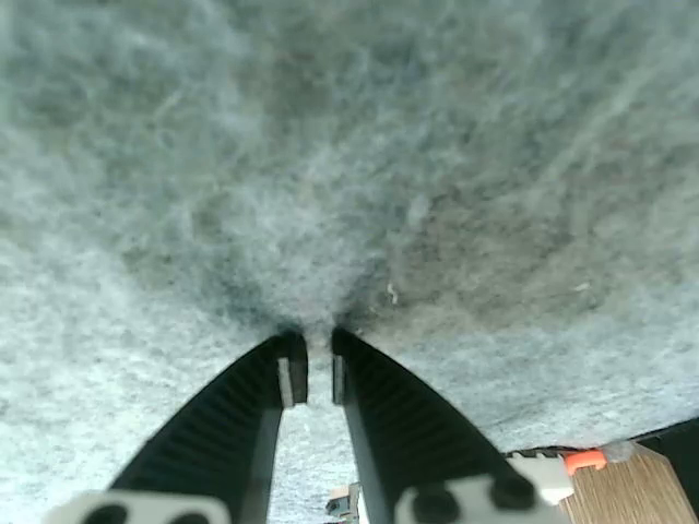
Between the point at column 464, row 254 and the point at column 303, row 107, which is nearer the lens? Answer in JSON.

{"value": "point at column 303, row 107"}

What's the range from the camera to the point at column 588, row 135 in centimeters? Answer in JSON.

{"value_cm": 8.6}

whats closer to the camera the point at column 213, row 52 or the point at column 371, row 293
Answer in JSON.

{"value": "point at column 213, row 52"}

